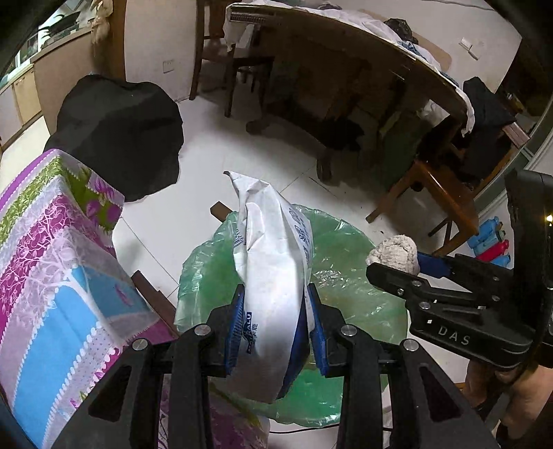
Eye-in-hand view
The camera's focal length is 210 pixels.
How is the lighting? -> Bright indoor light, with darker corners
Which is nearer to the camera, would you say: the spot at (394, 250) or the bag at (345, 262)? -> The spot at (394, 250)
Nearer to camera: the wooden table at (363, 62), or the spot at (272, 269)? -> The spot at (272, 269)
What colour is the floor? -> White or light grey
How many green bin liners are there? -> There is one green bin liner.
